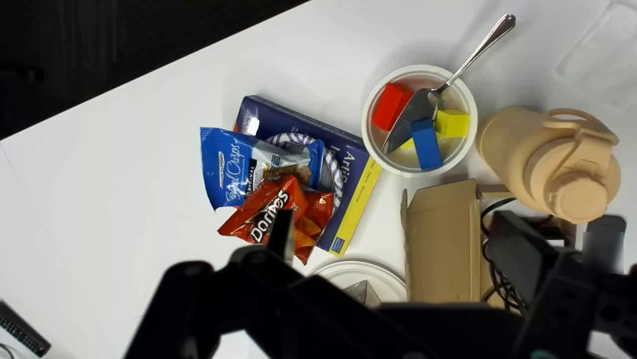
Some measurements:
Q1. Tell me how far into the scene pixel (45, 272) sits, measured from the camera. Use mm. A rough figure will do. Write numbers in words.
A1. Eight hundred fifty-eight millimetres

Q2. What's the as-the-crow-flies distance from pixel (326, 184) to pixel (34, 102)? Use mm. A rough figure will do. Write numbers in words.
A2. One thousand eight hundred seventy-seven millimetres

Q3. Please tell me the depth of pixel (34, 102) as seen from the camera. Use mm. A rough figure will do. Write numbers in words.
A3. One thousand seven hundred fifty-two millimetres

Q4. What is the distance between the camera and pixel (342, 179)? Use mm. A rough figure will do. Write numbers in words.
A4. Five hundred forty-three millimetres

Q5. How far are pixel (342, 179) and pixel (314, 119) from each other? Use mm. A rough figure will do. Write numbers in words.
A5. One hundred fifteen millimetres

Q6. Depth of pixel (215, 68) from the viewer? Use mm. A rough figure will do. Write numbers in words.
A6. Six hundred fifteen millimetres

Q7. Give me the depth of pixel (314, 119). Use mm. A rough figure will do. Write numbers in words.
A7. Five hundred eighty-nine millimetres

